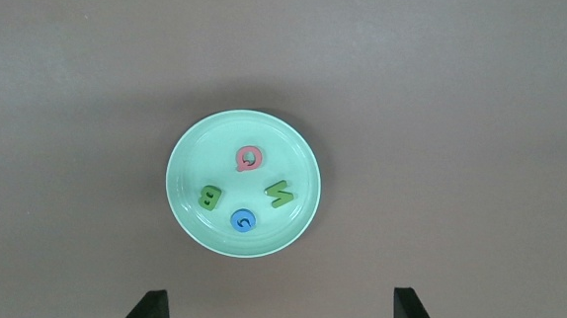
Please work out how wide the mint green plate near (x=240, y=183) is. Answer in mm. 197 mm.
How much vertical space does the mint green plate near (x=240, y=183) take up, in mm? 22 mm.
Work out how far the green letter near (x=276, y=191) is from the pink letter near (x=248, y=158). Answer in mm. 56 mm.
